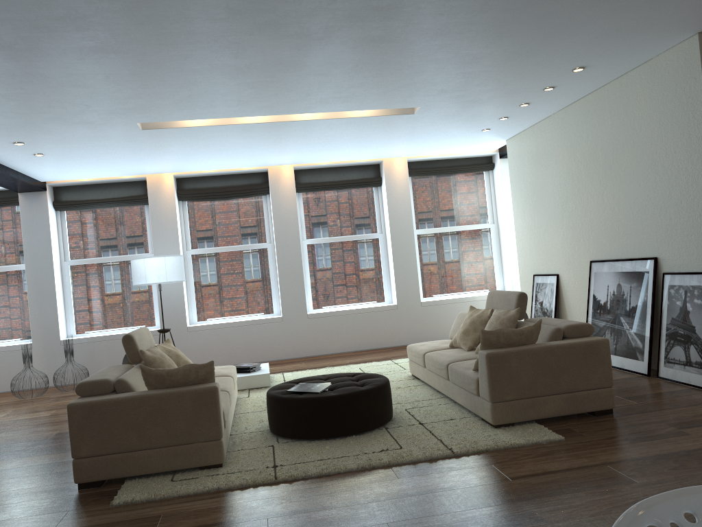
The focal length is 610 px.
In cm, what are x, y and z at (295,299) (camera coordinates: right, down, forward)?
(-88, 56, 952)

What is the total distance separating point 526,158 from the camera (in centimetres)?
846

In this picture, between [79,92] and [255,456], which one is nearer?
[255,456]

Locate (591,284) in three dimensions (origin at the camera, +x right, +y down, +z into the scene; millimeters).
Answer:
(2761, 240, 6986)

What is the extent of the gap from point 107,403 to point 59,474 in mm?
884

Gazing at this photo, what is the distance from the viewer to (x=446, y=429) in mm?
4620

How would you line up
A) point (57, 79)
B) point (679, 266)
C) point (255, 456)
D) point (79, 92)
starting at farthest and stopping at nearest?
point (679, 266), point (79, 92), point (57, 79), point (255, 456)

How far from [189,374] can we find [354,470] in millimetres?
1329

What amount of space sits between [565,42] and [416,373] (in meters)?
3.62

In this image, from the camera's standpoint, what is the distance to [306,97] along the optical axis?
19.3ft

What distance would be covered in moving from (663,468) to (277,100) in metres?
4.42

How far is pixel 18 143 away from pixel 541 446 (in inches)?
236

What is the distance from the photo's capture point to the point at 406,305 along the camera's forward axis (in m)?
9.78

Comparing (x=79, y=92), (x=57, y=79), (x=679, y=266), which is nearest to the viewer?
(x=57, y=79)

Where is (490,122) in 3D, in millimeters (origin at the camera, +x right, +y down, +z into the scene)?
(1779, -1797, 7754)

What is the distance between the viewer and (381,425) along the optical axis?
15.9 ft

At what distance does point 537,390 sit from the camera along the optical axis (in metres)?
4.56

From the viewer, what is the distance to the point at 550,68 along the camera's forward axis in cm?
571

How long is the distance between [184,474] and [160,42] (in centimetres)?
298

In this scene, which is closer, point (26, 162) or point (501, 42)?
point (501, 42)

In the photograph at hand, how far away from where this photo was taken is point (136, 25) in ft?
12.8

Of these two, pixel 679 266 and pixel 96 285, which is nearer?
pixel 679 266

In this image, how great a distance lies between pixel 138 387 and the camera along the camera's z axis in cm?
444
